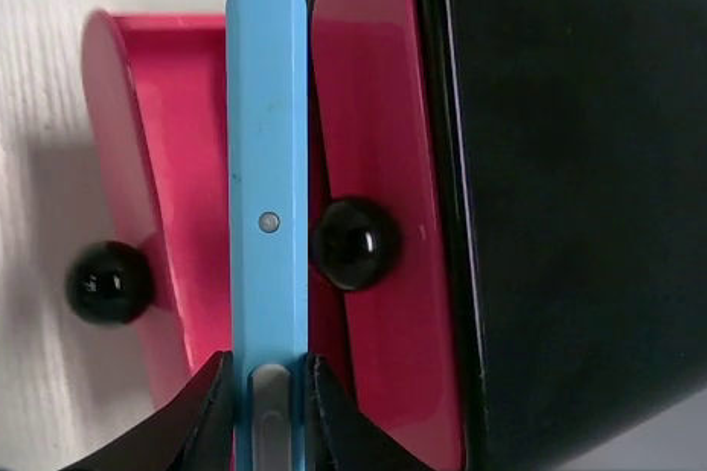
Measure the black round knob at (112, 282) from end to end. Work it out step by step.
Physical size: about 2.8 cm
Edges: (66, 282), (153, 282)
Apparent size = 153 - 66 = 87 px
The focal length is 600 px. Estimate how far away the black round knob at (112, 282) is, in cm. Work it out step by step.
Distance = focal length * physical size / apparent size = 600 * 2.8 / 87 = 19.3 cm
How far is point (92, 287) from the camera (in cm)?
19.6
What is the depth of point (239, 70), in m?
0.127
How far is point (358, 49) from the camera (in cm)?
18.5
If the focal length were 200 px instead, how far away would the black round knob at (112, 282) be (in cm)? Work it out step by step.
Distance = focal length * physical size / apparent size = 200 * 2.8 / 87 = 6.4 cm
